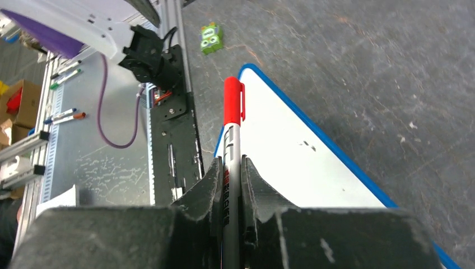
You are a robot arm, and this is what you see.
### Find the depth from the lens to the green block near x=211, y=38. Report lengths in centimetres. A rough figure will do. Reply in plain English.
The range from the camera to the green block near x=211, y=38 is 55 centimetres.

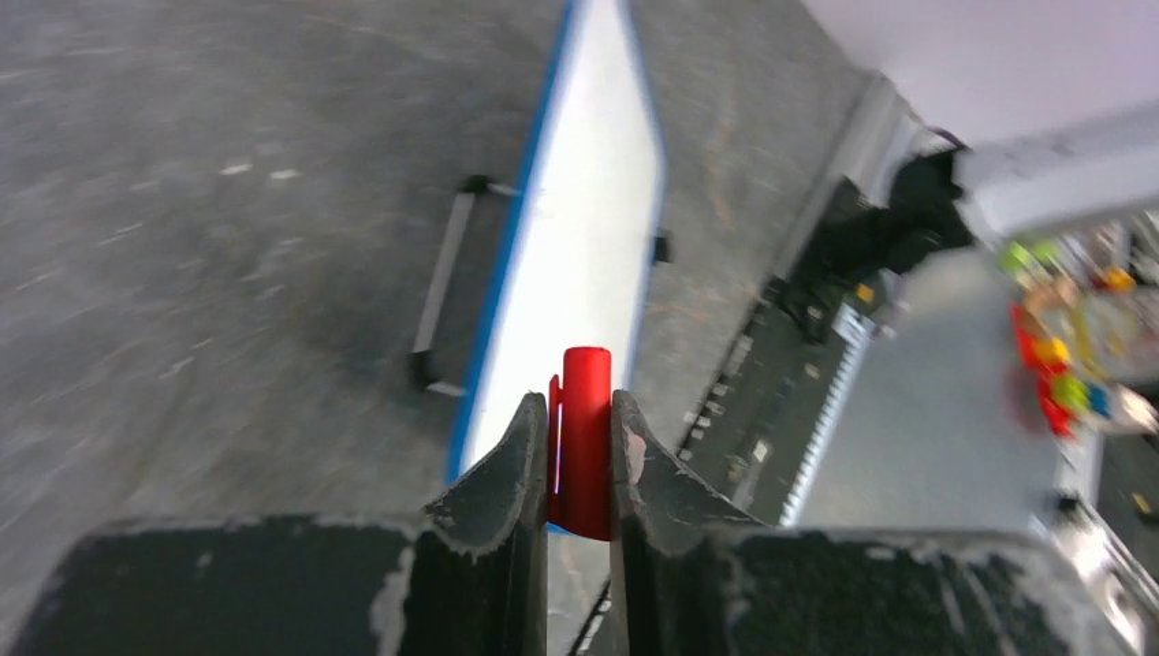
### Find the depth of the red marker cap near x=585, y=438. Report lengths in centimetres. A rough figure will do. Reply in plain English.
The range from the camera to the red marker cap near x=585, y=438 is 11 centimetres.

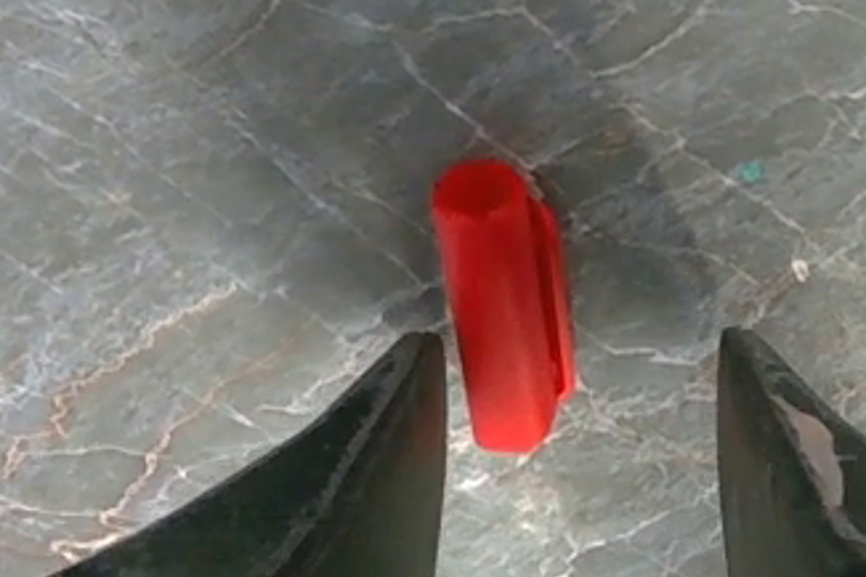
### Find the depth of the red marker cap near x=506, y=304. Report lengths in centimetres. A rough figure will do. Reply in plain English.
The range from the camera to the red marker cap near x=506, y=304 is 14 centimetres.

